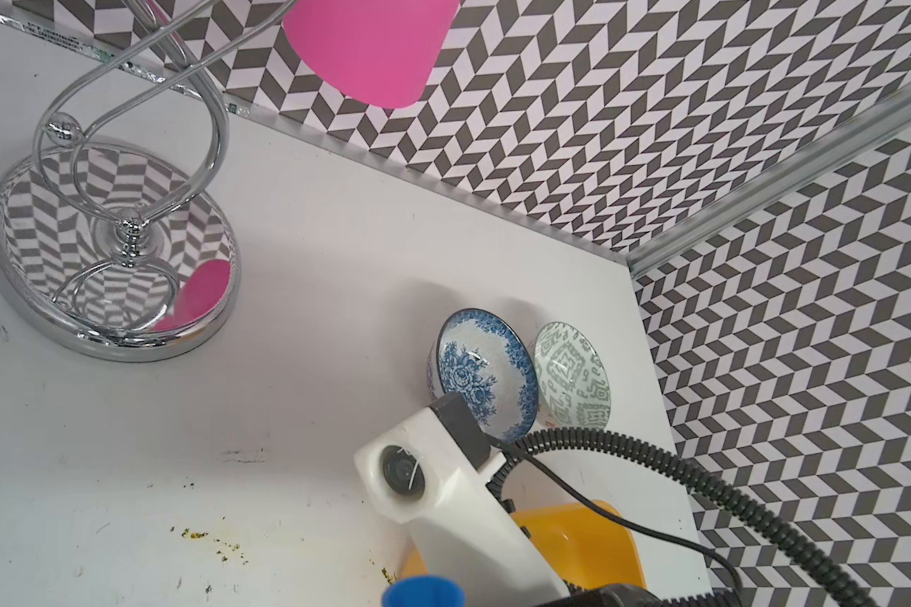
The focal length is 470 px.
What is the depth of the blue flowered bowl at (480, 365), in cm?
44.6
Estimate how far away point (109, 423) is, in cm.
30.3
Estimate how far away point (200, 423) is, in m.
0.335
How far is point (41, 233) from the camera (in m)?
0.302
